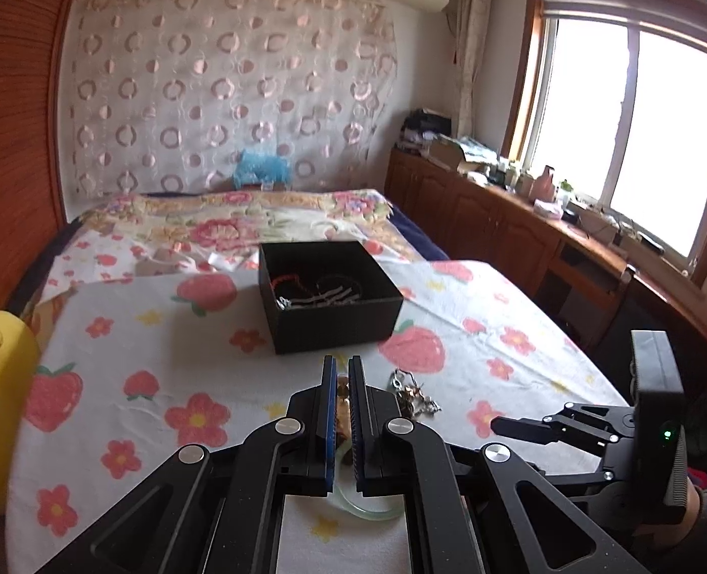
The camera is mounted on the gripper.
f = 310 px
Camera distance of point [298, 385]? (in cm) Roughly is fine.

About 26 cm.

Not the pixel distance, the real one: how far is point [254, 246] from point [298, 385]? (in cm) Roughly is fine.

About 83 cm.

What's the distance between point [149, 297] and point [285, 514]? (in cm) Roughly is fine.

About 28 cm.

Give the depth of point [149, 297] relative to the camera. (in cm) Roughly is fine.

About 31 cm.

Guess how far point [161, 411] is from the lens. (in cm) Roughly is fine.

About 20 cm.

